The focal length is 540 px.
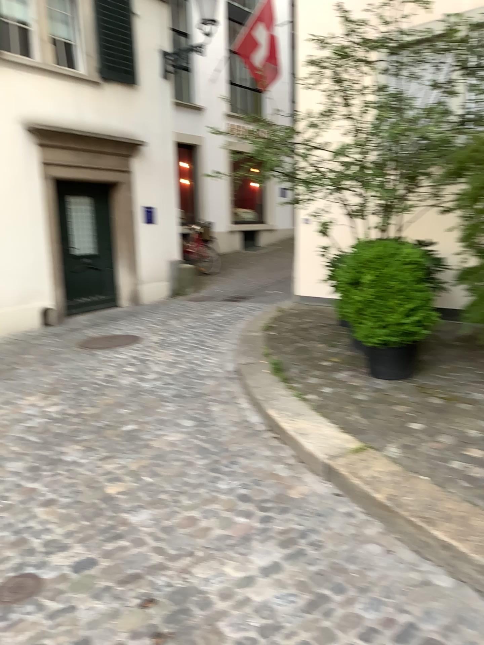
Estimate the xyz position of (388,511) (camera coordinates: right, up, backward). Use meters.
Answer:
(0.69, -0.91, -2.57)

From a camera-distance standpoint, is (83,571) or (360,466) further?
(360,466)

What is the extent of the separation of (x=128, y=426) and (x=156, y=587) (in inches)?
66.8

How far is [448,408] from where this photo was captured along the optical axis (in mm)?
3578

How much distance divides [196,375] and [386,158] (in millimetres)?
2441

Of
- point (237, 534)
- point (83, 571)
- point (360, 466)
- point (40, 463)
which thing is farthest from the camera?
point (40, 463)

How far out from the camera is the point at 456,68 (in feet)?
13.5

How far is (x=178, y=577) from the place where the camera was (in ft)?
7.25

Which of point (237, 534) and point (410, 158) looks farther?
point (410, 158)

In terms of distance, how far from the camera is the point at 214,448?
134 inches

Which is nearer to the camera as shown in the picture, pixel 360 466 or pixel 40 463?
pixel 360 466

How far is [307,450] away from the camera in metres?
3.24

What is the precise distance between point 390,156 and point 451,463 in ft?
6.68

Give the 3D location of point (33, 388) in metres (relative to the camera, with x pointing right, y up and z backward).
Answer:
(-1.81, -0.58, -4.64)

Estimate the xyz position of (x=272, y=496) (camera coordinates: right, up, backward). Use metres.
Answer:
(0.15, -0.92, -2.82)

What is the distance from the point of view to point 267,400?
13.2 feet

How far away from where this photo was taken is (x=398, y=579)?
2.20m

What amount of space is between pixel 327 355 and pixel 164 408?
5.29 ft

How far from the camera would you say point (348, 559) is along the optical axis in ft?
7.60

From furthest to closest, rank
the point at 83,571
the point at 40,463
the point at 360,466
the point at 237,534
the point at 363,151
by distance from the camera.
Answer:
the point at 363,151 → the point at 40,463 → the point at 360,466 → the point at 237,534 → the point at 83,571

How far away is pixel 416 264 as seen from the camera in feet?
13.4

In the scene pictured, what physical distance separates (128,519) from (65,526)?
11.6 inches

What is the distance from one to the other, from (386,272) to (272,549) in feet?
7.49
